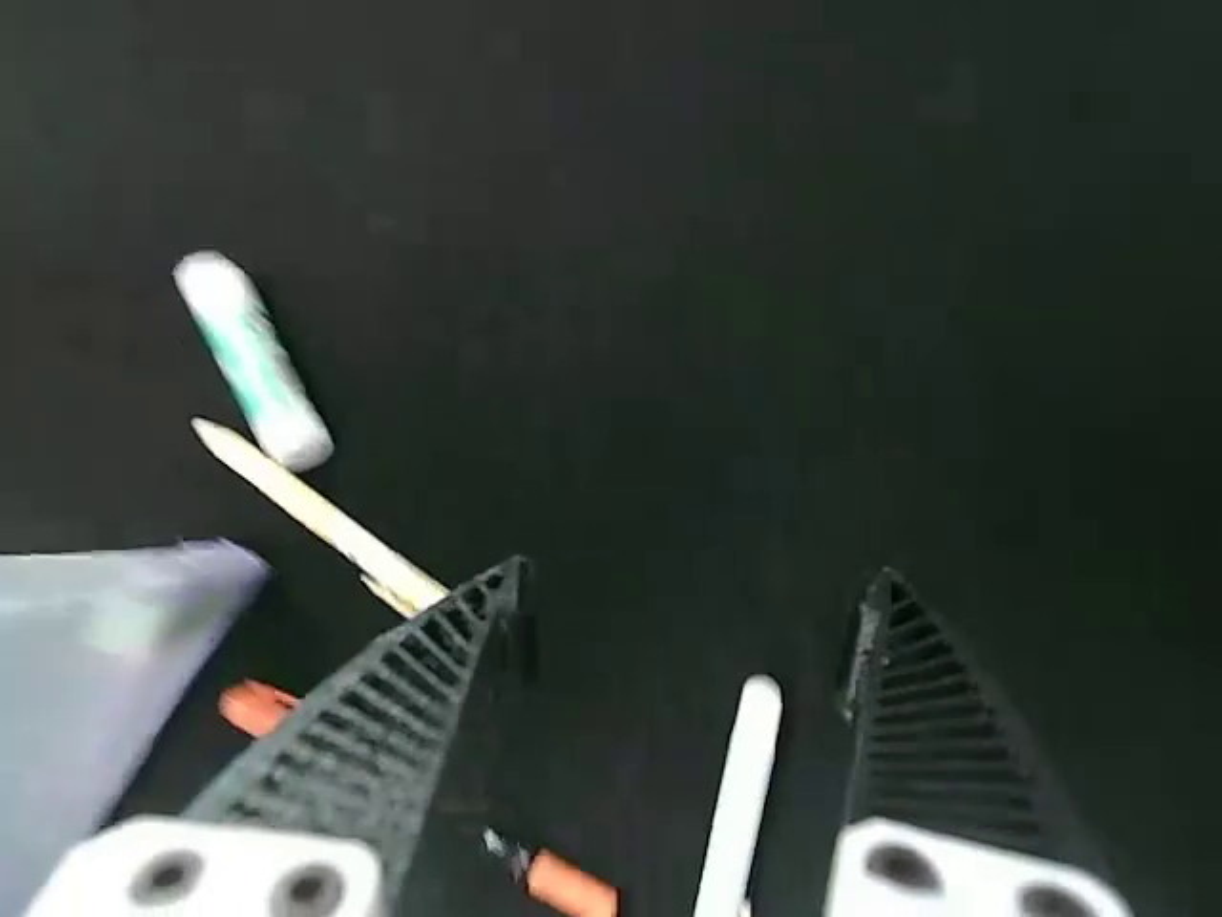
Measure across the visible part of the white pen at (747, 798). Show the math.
Real span ~ 1.4 cm
Edges: (718, 793), (765, 801)
Span in the image = sqrt((765 - 718)**2 + (801 - 793)**2) = 48 px
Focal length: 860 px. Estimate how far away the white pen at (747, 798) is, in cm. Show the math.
Depth = focal length * real span / span in the image = 860 * 1.4 / 48 = 25.1 cm
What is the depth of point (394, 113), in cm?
34.8
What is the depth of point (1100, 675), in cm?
25.0
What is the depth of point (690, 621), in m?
0.282
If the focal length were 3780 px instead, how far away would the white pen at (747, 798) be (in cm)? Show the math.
Depth = focal length * real span / span in the image = 3780 * 1.4 / 48 = 110.2 cm
